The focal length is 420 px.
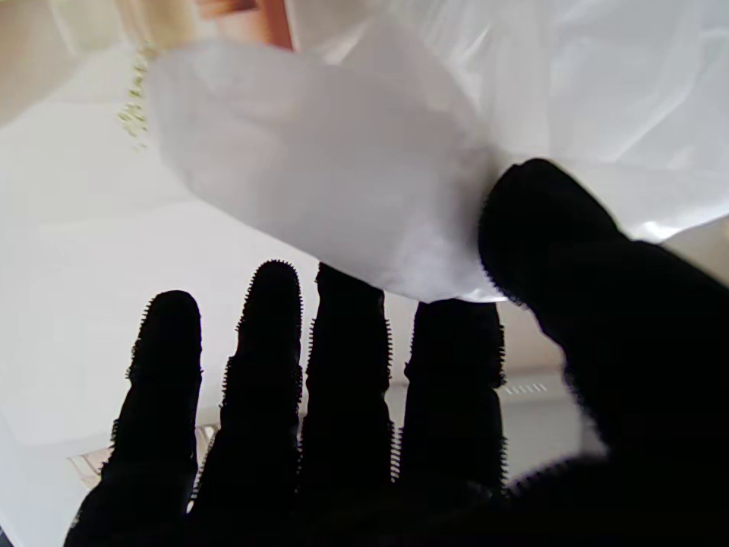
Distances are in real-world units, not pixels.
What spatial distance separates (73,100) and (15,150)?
11.0 cm

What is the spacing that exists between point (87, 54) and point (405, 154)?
1.847 ft

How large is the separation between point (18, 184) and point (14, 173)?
1.4 cm

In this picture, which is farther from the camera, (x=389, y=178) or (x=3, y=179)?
(x=3, y=179)

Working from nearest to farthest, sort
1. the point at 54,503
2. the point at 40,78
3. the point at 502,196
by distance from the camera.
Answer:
the point at 502,196 → the point at 40,78 → the point at 54,503

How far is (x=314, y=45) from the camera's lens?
0.494m

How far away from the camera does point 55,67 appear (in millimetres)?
483

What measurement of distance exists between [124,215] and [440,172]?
0.578 meters

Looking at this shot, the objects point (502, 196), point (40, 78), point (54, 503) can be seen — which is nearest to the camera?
point (502, 196)

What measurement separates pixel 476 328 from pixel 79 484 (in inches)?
34.62

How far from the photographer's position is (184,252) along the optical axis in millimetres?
576

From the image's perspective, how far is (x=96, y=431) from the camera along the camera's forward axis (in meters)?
0.668

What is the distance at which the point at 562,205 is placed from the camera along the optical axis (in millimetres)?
80

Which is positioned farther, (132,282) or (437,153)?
(132,282)

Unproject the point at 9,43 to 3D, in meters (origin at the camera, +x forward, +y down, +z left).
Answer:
(0.473, -0.281, 0.433)

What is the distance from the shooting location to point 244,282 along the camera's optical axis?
59.5 centimetres

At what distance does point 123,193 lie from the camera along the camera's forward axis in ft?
1.776

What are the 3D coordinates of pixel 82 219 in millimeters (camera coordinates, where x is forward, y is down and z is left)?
(551, -75, 391)

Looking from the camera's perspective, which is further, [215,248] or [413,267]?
[215,248]

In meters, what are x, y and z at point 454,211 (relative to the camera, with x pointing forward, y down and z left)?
(0.095, -0.014, -0.020)

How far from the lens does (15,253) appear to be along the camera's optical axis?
561 millimetres

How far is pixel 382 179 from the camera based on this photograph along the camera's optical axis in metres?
0.094

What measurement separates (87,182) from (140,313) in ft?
0.646
